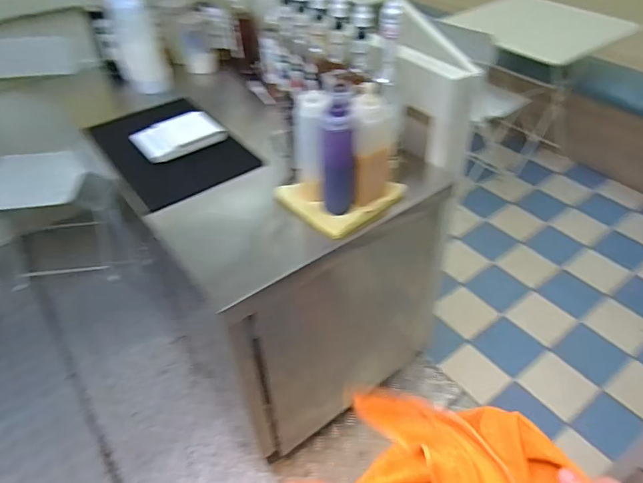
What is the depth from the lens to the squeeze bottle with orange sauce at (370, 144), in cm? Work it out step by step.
Opposite edges: (371, 82), (375, 200)
Real size across the line of sight ≈ 23.0 cm
Apparent size = √((375 - 371)² + (200 - 82)²) = 118 px
Focal length ≈ 460 px
Distance from the camera = focal length · real size / apparent size = 460 · 23.0 / 118 = 89.7 cm
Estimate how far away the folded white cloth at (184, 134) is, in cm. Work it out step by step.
Opposite edges: (139, 150), (217, 122)
Real size across the line of sight ≈ 21.1 cm
Apparent size = √((217 - 139)² + (150 - 122)²) = 83 px
Distance from the camera = focal length · real size / apparent size = 460 · 21.1 / 83 = 116.9 cm
